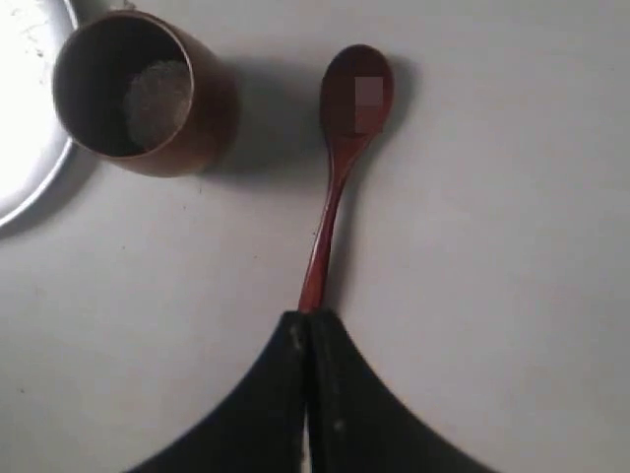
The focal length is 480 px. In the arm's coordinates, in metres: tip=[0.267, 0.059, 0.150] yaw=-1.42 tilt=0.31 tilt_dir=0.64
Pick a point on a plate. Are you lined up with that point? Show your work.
Plate: at (35, 27)
Spot straight below the gripper: (350, 248)
Gap right in the image ≈ -0.196 m
Gap up in the image ≈ 0.128 m
Image right, in the arm's axes = (cos(yaw), sin(yaw)) = (cos(-1.42), sin(-1.42)) = (0.150, -0.989)
Image up, in the arm's axes = (-sin(yaw), cos(yaw)) = (0.989, 0.150)
Move = gap right * image right + gap up * image up = -0.196 * (0.150, -0.989) + 0.128 * (0.989, 0.150) = (0.097, 0.213) m
Goal = tip + move = (0.267, 0.059) + (0.097, 0.213) = (0.364, 0.272) m
Distance to move = sqrt(0.097^2 + 0.213^2) = 0.234 m
Lined up (within 0.02 m)? 0.234 >= 0.02, so no
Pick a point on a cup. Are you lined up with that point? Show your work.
Cup: at (110, 51)
Spot straight below the gripper: (350, 248)
Gap right in the image ≈ -0.116 m
Gap up in the image ≈ 0.100 m
Image right, in the arm's axes = (cos(yaw), sin(yaw)) = (cos(-1.42), sin(-1.42)) = (0.150, -0.989)
Image up, in the arm's axes = (-sin(yaw), cos(yaw)) = (0.989, 0.150)
Move = gap right * image right + gap up * image up = -0.116 * (0.150, -0.989) + 0.100 * (0.989, 0.150) = (0.082, 0.130) m
Goal = tip + move = (0.267, 0.059) + (0.082, 0.130) = (0.349, 0.189) m
Distance to move = sqrt(0.082^2 + 0.130^2) = 0.154 m
Lined up (within 0.02 m)? 0.154 >= 0.02, so no
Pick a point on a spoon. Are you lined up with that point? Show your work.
Spoon: at (357, 84)
Spot straight below the gripper: (350, 248)
Gap right in the image ≈ 0.002 m
Gap up in the image ≈ 0.094 m
Image right, in the arm's axes = (cos(yaw), sin(yaw)) = (cos(-1.42), sin(-1.42)) = (0.150, -0.989)
Image up, in the arm's axes = (-sin(yaw), cos(yaw)) = (0.989, 0.150)
Move = gap right * image right + gap up * image up = 0.002 * (0.150, -0.989) + 0.094 * (0.989, 0.150) = (0.093, 0.012) m
Goal = tip + move = (0.267, 0.059) + (0.093, 0.012) = (0.360, 0.071) m
Distance to move = sqrt(0.093^2 + 0.012^2) = 0.094 m
Lined up (within 0.02 m)? 0.094 >= 0.02, so no
